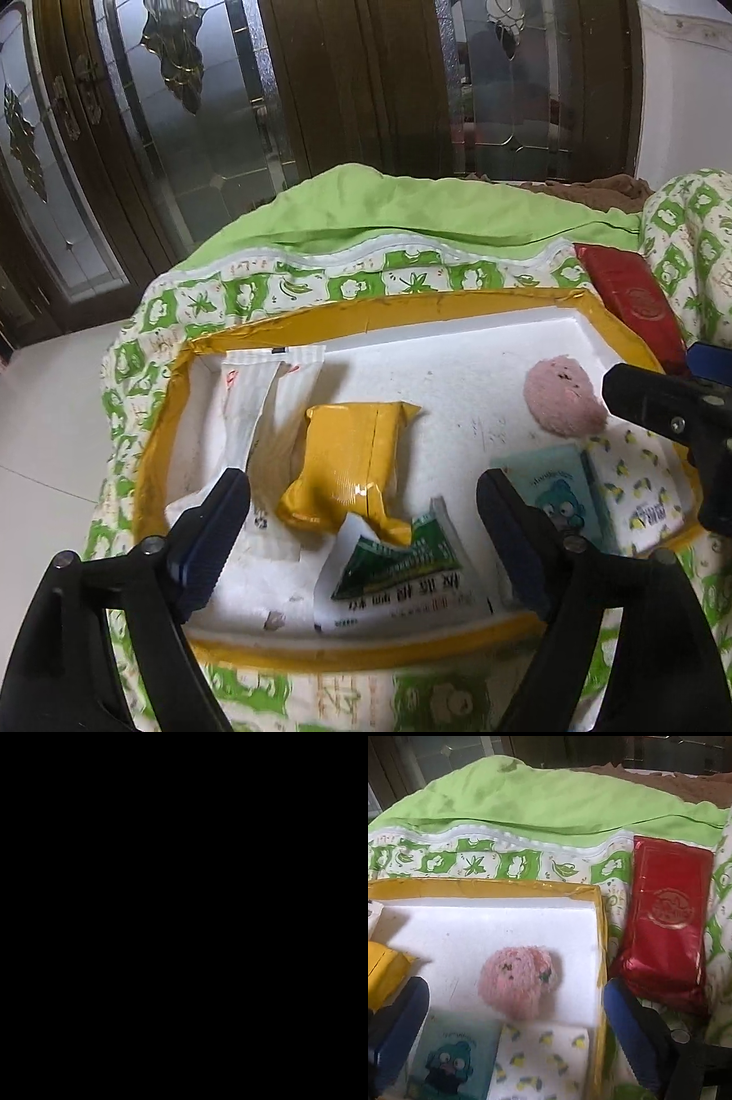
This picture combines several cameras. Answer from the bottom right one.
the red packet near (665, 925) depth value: 176 millimeters
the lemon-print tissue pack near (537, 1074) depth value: 137 millimeters
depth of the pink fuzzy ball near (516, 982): 171 millimeters
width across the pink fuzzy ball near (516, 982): 48 millimeters
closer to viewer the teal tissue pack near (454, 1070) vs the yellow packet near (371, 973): the teal tissue pack
